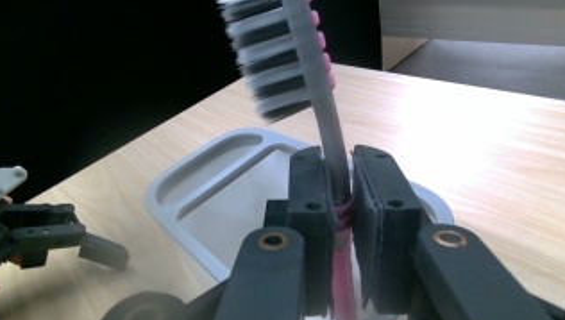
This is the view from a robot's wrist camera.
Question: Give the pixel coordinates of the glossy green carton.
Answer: I can't see the glossy green carton here.

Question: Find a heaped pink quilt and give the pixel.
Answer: I'd need a view that shows the heaped pink quilt, and this one doesn't.

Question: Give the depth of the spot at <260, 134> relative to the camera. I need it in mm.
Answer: Around 223 millimetres

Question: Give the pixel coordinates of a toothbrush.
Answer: <283, 40>

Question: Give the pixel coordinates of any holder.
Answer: <192, 176>

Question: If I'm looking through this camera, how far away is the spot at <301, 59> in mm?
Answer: Around 87 millimetres

